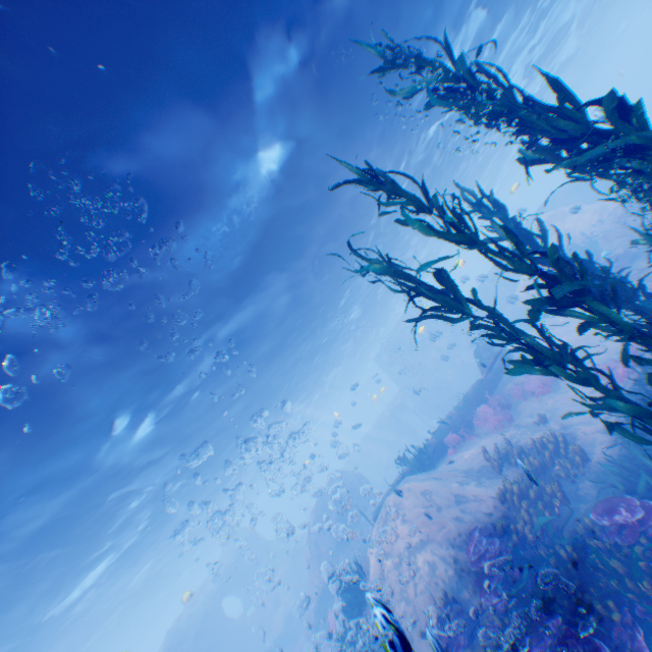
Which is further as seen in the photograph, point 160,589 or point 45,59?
point 160,589

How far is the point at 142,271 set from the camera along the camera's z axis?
332 inches

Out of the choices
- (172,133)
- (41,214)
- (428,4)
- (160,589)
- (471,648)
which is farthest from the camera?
(160,589)

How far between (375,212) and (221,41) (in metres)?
12.2

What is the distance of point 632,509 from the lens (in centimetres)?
666

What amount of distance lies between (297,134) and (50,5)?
6.09m

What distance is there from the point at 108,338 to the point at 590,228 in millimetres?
26323

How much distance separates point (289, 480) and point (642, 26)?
112382 millimetres

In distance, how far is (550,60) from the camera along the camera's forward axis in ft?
83.9

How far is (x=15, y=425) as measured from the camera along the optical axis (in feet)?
27.6

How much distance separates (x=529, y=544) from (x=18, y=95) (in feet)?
44.0

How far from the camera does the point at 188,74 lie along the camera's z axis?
21.0ft

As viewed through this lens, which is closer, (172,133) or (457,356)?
(172,133)

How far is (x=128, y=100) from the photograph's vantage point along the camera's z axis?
591 cm

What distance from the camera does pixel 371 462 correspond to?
124ft

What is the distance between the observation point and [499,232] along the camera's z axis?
664 centimetres

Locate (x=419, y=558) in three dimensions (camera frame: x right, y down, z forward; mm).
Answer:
(2741, 6845, 9586)

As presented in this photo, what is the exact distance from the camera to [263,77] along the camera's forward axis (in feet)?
25.2

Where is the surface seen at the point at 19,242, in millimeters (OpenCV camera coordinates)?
(-5623, -1525, 5988)

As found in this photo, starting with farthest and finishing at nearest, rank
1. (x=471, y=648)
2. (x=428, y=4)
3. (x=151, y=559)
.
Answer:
(x=151, y=559) → (x=428, y=4) → (x=471, y=648)

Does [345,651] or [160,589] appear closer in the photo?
[345,651]

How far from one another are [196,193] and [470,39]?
14.2m

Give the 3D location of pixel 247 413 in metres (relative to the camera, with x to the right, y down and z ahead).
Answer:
(-5.37, 5.92, 22.17)
